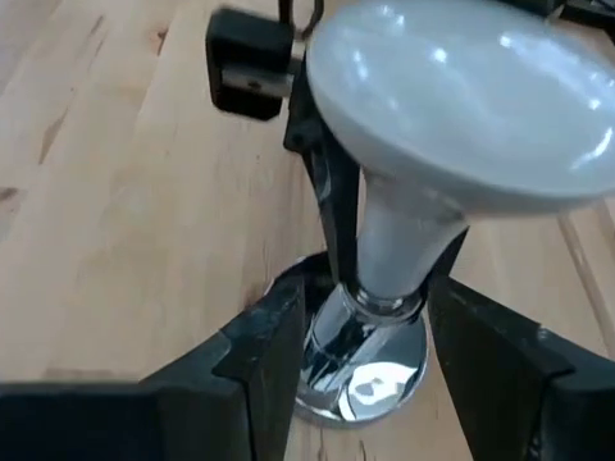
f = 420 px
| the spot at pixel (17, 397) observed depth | 3.8 centimetres |
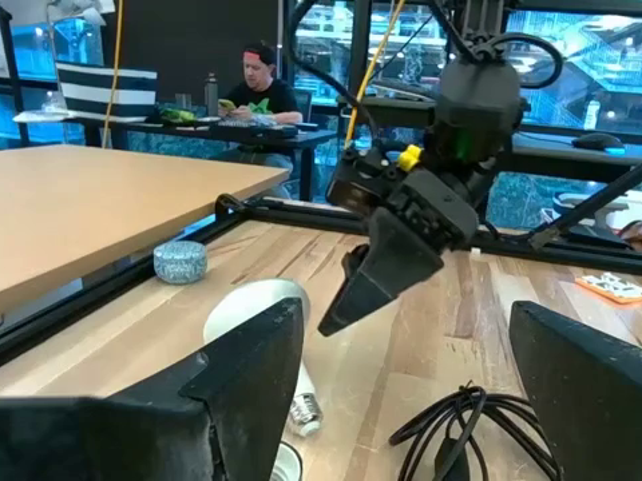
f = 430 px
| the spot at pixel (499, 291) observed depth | 58.2 centimetres |
